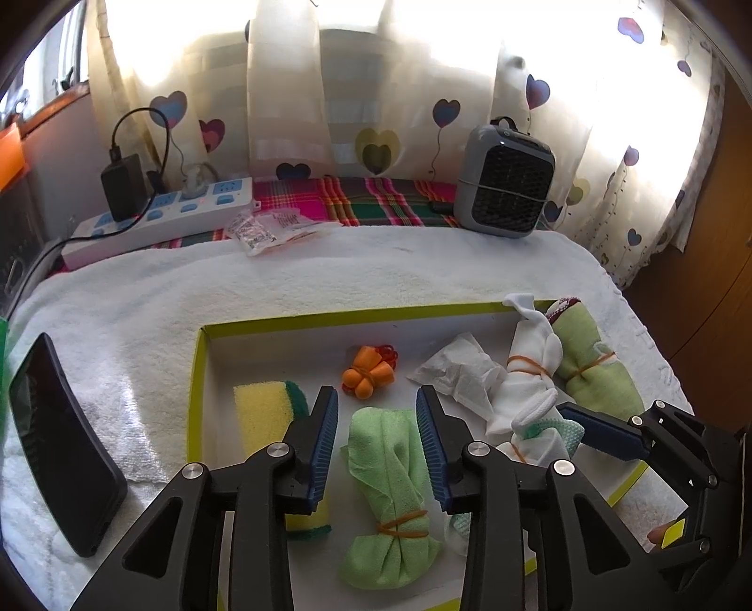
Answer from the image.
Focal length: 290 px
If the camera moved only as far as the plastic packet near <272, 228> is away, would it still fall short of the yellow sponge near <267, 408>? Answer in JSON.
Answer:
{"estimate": "no"}
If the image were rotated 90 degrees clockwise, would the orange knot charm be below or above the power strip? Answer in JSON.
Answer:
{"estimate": "below"}
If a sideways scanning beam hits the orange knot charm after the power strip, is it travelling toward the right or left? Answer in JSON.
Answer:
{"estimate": "right"}
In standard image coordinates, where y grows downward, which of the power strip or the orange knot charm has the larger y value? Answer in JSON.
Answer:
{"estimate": "the orange knot charm"}
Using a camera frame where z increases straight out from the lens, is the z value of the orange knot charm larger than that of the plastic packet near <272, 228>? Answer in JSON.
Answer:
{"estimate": "no"}
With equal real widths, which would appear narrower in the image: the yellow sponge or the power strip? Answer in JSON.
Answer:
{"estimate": "the power strip"}
